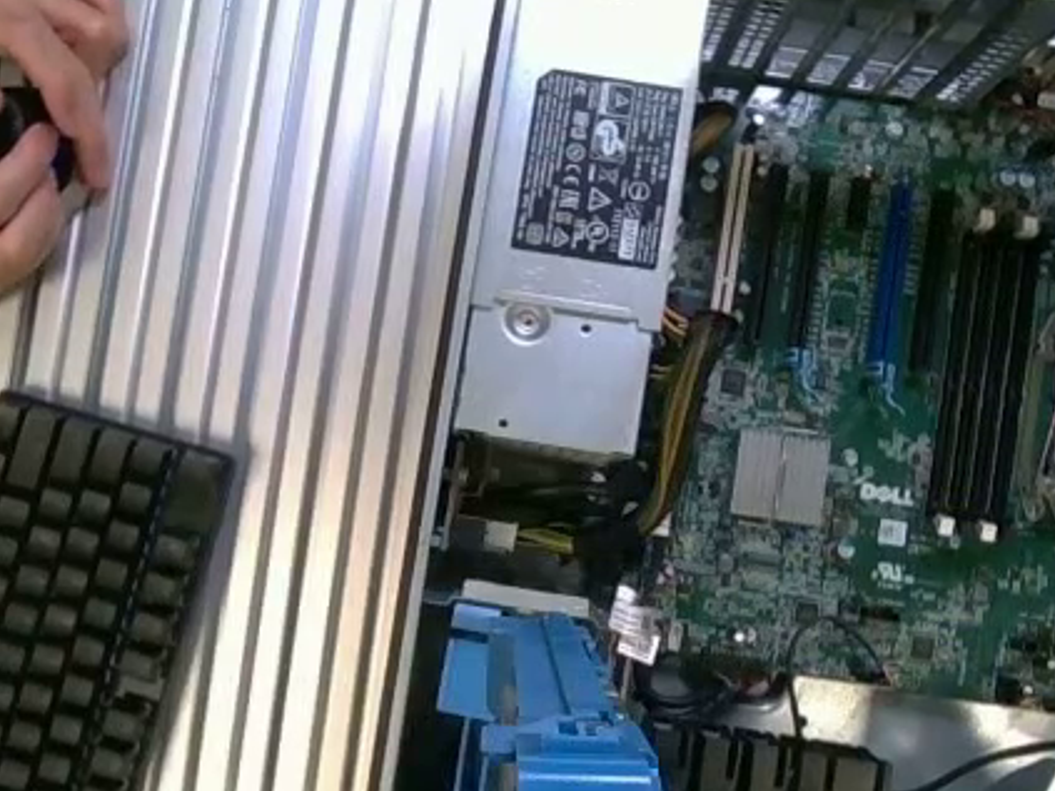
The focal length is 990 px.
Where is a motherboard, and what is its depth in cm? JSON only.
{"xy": [988, 447], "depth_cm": 46.9}
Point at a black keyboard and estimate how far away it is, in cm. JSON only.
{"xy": [86, 515], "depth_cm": 46.4}
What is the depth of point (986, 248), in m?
0.473
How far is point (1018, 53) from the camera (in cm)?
42.5
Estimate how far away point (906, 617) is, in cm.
47.0
